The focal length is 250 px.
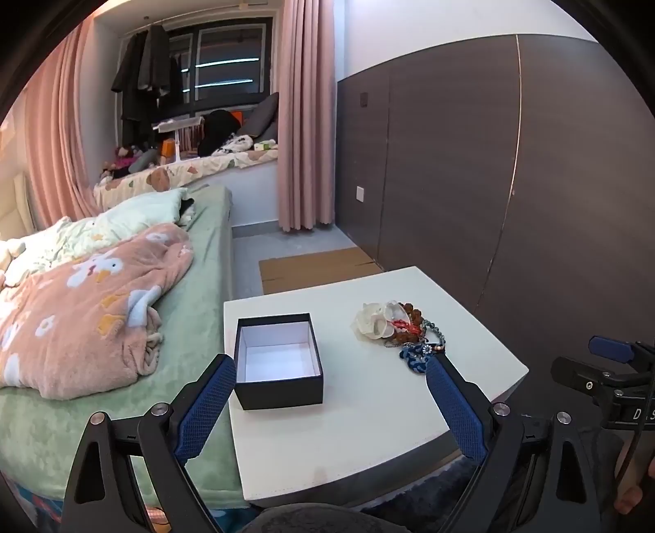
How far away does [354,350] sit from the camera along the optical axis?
375 millimetres

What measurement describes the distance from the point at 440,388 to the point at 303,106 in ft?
5.78

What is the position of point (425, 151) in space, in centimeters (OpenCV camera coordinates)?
(39.7, -55.4, 88.6)

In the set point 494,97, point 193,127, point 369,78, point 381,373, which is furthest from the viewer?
point 193,127

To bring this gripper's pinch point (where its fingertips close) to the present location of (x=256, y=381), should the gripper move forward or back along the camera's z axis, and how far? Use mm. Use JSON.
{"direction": "forward", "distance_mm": 121}

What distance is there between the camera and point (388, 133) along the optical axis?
42.68 inches

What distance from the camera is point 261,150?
5.150ft

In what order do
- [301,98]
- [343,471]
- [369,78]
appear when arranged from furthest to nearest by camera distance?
[301,98]
[369,78]
[343,471]

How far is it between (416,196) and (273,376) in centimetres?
98.2

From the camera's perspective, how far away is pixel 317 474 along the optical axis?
21.2 centimetres

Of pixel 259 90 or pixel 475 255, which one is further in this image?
pixel 259 90

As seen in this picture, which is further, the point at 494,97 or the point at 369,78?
the point at 369,78

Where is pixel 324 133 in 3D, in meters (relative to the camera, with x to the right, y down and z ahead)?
(-0.040, -1.047, 1.516)

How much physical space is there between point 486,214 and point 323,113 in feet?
4.34

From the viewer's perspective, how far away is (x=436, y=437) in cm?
24.4

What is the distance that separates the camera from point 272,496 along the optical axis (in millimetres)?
186

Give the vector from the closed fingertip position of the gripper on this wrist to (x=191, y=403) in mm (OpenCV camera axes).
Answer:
(-47, 5, -61)

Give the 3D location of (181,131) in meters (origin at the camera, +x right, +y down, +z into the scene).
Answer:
(-1.408, -1.449, 1.755)

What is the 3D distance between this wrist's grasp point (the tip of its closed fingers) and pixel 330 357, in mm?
243

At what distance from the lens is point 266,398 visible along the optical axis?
10.55 inches

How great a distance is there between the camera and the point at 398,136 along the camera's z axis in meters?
1.03

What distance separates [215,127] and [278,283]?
4.703ft

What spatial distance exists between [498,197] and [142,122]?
247.6 centimetres

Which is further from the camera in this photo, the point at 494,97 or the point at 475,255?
the point at 475,255

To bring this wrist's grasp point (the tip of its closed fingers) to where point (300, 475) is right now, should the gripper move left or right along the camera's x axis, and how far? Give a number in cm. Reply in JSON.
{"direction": "left", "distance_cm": 3.1}

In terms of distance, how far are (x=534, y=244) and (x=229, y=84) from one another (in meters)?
2.83

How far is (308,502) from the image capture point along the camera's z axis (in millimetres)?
244
